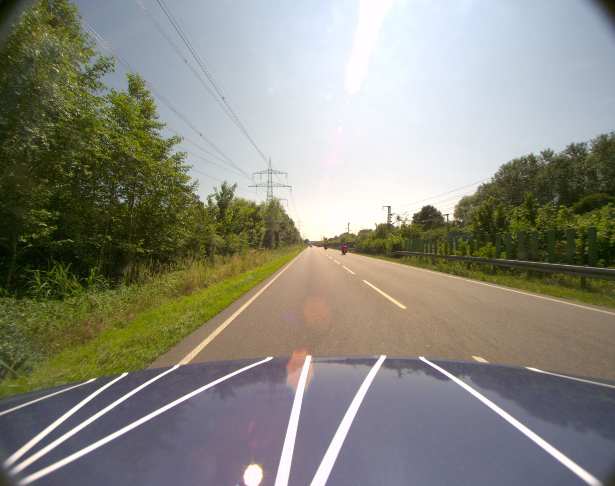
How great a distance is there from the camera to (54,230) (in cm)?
598

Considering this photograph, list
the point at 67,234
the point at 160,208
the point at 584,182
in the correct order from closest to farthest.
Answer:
the point at 67,234, the point at 160,208, the point at 584,182

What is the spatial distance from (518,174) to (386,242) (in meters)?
38.8

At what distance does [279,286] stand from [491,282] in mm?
8432

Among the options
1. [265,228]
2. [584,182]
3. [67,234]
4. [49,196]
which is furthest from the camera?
[584,182]

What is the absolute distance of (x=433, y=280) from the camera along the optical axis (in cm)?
946

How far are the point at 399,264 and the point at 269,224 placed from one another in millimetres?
19599

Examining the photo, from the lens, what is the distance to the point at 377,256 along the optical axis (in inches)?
956

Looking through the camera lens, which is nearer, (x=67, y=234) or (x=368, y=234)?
(x=67, y=234)

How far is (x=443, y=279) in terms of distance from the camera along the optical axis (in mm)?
9720

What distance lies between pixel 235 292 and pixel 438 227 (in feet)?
247

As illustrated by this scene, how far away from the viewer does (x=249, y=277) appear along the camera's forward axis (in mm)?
11059

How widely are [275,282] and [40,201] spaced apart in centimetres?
725

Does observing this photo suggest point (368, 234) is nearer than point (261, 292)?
No

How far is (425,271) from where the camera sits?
12.4 metres

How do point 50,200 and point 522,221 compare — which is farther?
point 522,221

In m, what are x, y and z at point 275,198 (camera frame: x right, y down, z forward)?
(-4.70, -6.38, 31.81)

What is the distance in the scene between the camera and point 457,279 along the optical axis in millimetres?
9470

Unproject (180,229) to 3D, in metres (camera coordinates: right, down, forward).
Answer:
(-6.12, -0.64, 10.66)

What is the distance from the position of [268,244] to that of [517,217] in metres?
25.9

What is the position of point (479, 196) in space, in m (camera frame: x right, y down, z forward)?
(46.44, -12.60, 59.26)

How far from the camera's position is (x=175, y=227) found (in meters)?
9.78

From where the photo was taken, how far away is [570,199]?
1359 inches
